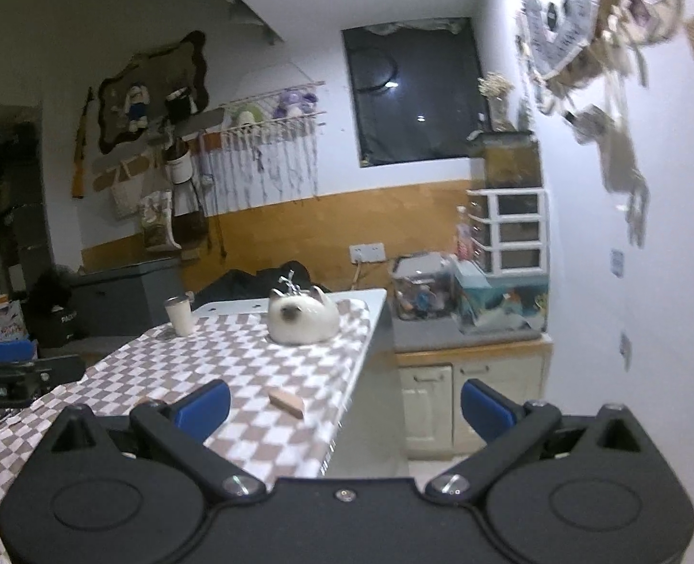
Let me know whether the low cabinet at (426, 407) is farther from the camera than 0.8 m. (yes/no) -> Yes.
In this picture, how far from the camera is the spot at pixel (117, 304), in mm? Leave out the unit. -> 1649
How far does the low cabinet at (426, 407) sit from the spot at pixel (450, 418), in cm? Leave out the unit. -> 10.7
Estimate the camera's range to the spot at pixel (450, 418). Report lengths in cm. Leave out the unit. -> 123.0
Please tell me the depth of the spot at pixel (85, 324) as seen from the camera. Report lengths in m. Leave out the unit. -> 1.733
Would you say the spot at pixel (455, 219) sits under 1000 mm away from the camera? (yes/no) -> No.
